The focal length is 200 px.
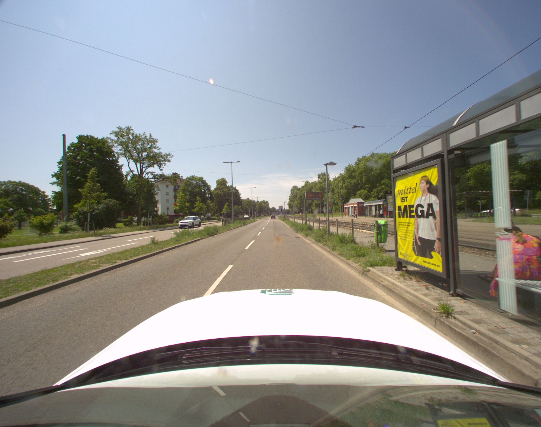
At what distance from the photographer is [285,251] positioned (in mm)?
8636

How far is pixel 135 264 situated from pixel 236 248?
404 cm

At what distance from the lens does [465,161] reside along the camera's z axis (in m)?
4.51

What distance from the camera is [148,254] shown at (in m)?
7.56

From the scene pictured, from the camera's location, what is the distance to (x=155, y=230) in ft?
84.4

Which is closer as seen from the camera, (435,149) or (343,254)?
(435,149)

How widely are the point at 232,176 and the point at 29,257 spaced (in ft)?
67.0

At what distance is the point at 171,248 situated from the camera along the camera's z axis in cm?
921

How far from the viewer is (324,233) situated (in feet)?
35.6

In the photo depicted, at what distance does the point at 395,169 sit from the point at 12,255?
16.7 m

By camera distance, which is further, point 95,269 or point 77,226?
point 77,226

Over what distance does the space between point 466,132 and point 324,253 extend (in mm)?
5755

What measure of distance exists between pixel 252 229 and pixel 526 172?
6075 centimetres

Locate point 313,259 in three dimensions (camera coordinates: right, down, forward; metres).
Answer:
(1.31, 1.55, 6.75)

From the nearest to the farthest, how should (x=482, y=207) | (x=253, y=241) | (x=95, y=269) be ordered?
(x=95, y=269) < (x=253, y=241) < (x=482, y=207)

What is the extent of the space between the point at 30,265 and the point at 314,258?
32.3 ft

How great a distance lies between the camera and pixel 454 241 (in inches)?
124

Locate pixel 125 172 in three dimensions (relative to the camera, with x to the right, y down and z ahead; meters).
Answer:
(-23.53, -6.15, 32.06)

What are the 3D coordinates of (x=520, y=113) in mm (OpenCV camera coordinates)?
(2640, -1050, 2172)

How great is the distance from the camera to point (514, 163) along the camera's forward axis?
41008mm

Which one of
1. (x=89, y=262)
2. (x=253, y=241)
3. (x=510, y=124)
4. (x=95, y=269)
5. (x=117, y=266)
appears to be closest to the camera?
(x=510, y=124)

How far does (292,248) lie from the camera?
931cm

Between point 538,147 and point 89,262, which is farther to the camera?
point 89,262
